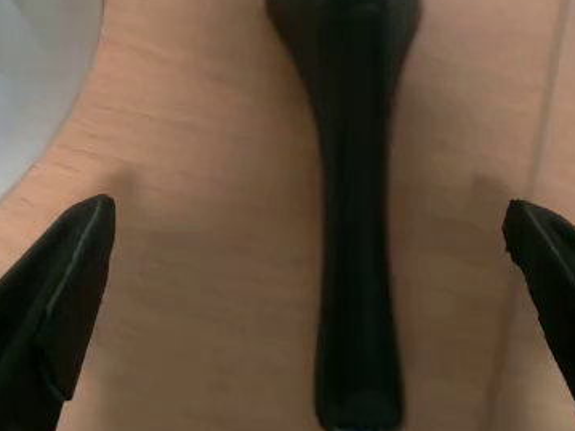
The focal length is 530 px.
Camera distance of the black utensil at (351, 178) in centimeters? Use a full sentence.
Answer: The distance from the camera to the black utensil at (351, 178) comes out to 14.2 centimetres.
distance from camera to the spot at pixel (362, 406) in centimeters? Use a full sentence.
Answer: The depth at the spot at pixel (362, 406) is 12.5 centimetres.
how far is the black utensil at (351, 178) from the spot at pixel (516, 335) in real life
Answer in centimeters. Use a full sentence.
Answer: The distance of the spot at pixel (516, 335) from the black utensil at (351, 178) is about 6.0 centimetres.
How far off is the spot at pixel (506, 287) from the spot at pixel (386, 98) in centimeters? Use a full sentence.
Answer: The 3D distance between the spot at pixel (386, 98) and the spot at pixel (506, 287) comes to 6.1 centimetres.
